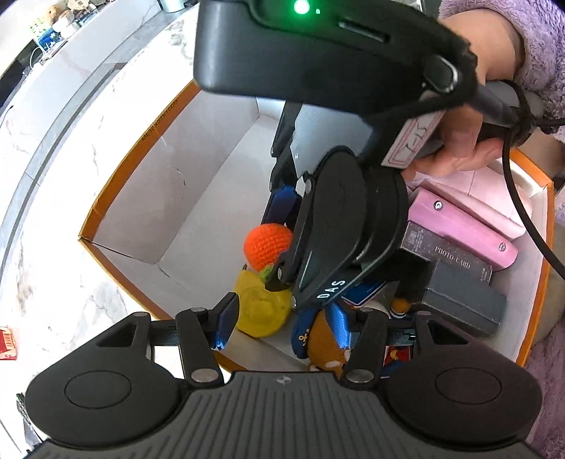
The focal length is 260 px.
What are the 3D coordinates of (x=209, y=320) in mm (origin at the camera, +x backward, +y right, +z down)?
(-103, -32, 34)

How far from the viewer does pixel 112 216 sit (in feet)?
0.654

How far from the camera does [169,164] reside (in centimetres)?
22.9

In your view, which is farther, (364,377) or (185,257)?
(185,257)

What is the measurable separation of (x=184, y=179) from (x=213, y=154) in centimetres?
4.5

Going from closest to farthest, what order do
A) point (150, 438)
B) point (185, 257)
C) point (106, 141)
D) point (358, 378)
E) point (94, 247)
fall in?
point (150, 438)
point (358, 378)
point (94, 247)
point (185, 257)
point (106, 141)

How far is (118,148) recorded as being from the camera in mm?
336

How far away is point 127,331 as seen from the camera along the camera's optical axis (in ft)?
0.262

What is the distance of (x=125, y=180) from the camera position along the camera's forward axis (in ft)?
0.637

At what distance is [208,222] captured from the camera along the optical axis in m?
0.287

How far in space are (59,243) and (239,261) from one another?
0.999 ft

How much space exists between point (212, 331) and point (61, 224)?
0.392 m

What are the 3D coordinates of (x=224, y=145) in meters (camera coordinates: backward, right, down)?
(-0.285, -0.071, -0.105)

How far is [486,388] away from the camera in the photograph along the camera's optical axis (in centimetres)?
4.5

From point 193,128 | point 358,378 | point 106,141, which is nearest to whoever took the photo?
point 358,378

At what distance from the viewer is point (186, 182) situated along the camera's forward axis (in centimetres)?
26.1

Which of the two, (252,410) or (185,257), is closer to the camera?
(252,410)

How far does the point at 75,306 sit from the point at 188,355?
33.1cm

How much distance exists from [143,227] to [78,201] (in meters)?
0.201

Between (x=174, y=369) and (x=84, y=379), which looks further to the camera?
(x=174, y=369)

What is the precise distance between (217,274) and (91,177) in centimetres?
27.6

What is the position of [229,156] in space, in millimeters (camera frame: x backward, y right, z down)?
(-304, -69, -97)

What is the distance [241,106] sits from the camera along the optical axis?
27.0 centimetres
